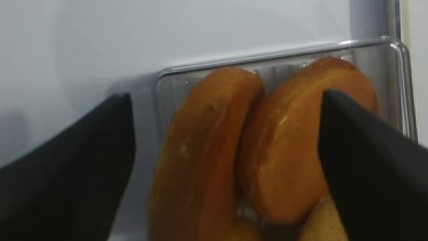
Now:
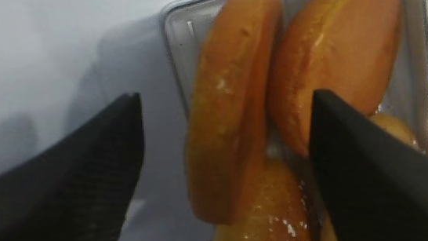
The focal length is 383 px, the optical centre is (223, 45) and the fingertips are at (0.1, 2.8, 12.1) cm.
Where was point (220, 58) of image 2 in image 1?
[186, 127]
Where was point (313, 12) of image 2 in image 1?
[281, 94]
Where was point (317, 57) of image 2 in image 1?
[281, 135]
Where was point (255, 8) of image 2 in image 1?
[225, 87]
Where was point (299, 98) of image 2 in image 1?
[261, 169]
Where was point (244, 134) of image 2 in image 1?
[197, 195]
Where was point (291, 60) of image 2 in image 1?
[258, 133]
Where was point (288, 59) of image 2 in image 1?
[256, 132]
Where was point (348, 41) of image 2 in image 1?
[314, 123]
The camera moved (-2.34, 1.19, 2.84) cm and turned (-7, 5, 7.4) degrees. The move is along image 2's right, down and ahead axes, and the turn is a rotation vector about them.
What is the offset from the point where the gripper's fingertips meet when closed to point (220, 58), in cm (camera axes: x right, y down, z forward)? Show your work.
Match in image 1: (186, 127)
Lens distortion: small
Without the rotation = (186, 127) rotated by (7, -5, -7.4) degrees = (161, 86)
Shift in x = 161 - 220 = -59 px
Pixels from centre = 161 - 223 = -62 px
Depth = (focal length * move right - pixels from centre * move ahead) / shift = (383 * (-2.34) - (-62) * 2.84) / (-59) = (-896.22 - (-176.08)) / (-59) = -720.14 / (-59) = 12.2 cm
Right of the camera = (x - centre x) * depth / focal length = (220 - 223) * 12.2 / 383 = -0.1 cm
Down from the camera = (y - centre y) * depth / focal length = (58 - 45) * 12.2 / 383 = 0.4 cm
Offset = (right, down, depth) - fingertips = (-0.1, 0.4, 12.2) - (0.1, 2.8, 12.1) = (-0.2, -2.4, 0.1) cm
Is that point where the fingertips would close? no
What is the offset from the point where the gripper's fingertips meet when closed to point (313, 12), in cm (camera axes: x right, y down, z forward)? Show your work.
Match in image 1: (281, 94)
Lens distortion: small
Without the rotation = (281, 94) rotated by (7, -5, -7.4) degrees = (250, 41)
Shift in x = 250 - 313 = -63 px
Pixels from centre = 250 - 223 = 27 px
Depth = (focal length * move right - pixels from centre * move ahead) / shift = (383 * (-2.34) - 27 * 2.84) / (-63) = (-896.22 - 76.68) / (-63) = -972.9 / (-63) = 15.4 cm
Right of the camera = (x - centre x) * depth / focal length = (313 - 223) * 15.4 / 383 = 3.6 cm
Down from the camera = (y - centre y) * depth / focal length = (12 - 45) * 15.4 / 383 = -1.3 cm
Offset = (right, down, depth) - fingertips = (3.6, -1.3, 15.4) - (0.1, 2.8, 12.1) = (3.5, -4.1, 3.3) cm
Is that point where the fingertips would close? no
